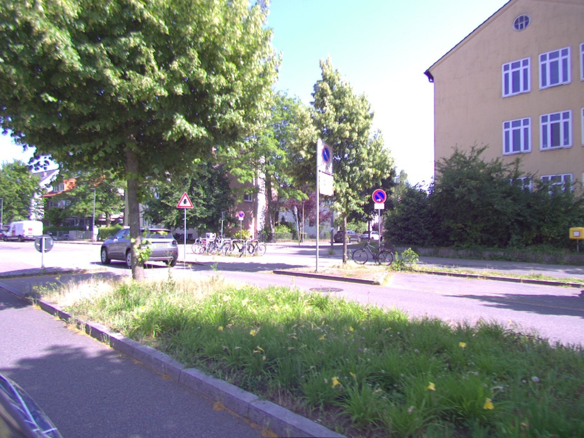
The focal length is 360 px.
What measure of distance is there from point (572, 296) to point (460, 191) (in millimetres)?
7805

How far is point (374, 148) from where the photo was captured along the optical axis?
1363 centimetres

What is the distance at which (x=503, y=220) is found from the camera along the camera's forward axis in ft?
53.3

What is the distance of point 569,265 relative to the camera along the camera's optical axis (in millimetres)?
14634

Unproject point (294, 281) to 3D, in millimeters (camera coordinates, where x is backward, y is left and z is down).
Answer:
(-11718, -101, 1941)

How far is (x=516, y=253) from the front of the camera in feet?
53.2

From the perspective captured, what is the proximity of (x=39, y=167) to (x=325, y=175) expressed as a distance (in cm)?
904

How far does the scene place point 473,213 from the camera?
17.0 meters

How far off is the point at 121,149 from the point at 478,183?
1533 centimetres

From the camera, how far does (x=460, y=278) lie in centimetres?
1267

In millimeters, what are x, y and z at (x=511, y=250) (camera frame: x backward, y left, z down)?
(-16325, -10092, 1417)

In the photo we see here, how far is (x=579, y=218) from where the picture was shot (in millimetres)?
15480

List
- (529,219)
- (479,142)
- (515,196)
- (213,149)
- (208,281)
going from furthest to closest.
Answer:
(479,142)
(515,196)
(529,219)
(208,281)
(213,149)

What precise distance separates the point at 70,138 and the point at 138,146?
1272 millimetres

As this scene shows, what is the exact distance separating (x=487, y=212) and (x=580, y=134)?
868 centimetres

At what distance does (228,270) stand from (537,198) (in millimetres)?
14714

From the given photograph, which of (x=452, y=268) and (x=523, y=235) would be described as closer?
(x=452, y=268)

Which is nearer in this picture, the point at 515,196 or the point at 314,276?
the point at 314,276

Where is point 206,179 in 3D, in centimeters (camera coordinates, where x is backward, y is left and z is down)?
(-885, 204, -91)

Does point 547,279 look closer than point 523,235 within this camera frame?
Yes

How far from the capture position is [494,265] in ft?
52.0

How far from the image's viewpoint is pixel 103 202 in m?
55.5

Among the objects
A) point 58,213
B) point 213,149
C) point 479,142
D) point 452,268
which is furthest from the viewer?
point 58,213
